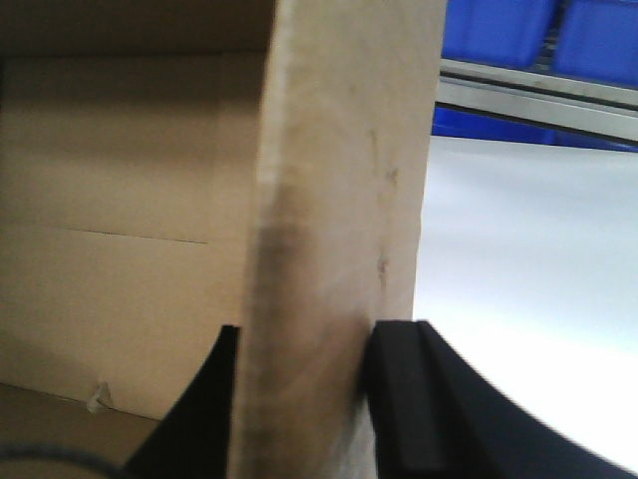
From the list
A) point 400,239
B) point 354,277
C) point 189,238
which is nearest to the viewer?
point 354,277

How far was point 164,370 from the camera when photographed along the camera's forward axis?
357mm

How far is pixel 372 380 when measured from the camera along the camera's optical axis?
3.79 inches

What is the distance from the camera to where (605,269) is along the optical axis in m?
0.555

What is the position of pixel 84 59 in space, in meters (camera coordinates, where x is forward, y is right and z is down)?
(0.386, -0.181, -0.125)

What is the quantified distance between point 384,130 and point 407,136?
0.115ft

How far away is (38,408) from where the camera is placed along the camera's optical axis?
367 millimetres

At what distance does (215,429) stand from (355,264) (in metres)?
0.038

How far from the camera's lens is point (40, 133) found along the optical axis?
0.402m

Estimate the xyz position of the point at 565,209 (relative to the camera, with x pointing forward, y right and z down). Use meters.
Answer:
(0.617, 0.302, -0.016)

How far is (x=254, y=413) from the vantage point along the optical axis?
66 millimetres

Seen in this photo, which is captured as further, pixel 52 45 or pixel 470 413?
pixel 52 45

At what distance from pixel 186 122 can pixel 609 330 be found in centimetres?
44.4

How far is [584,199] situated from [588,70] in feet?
0.738

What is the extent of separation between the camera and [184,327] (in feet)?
1.174

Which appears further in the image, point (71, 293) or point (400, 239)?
point (71, 293)

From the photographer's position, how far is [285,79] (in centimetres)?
6.9

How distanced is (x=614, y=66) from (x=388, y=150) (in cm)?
74.7

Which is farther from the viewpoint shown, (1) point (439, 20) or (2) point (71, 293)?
(2) point (71, 293)

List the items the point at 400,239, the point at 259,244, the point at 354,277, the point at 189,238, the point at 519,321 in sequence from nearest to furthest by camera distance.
the point at 259,244, the point at 354,277, the point at 400,239, the point at 189,238, the point at 519,321

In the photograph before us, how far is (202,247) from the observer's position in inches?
14.08

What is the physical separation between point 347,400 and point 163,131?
316 mm

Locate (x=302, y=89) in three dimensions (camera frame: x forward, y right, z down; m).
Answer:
(0.071, -0.002, -0.019)
